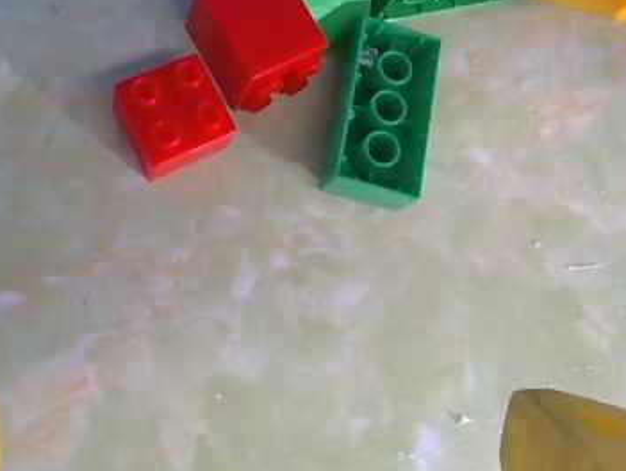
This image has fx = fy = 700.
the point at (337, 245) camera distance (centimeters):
25.8
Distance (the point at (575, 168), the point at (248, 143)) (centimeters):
13.6
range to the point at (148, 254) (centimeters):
23.7
